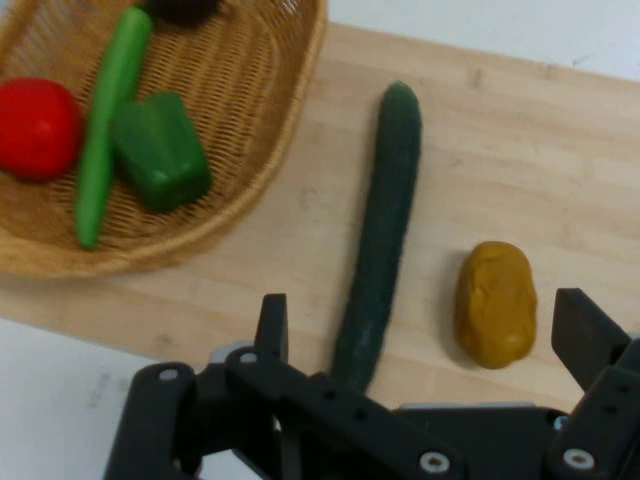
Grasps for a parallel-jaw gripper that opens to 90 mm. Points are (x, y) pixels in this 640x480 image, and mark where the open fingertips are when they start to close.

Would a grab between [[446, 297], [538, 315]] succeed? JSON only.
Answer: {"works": true}

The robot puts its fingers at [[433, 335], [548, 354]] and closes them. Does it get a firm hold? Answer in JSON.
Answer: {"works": true}

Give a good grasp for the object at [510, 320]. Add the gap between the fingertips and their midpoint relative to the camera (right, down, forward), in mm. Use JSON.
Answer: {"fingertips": [[442, 303], [541, 317]], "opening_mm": 72, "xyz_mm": [125, 52, 446]}

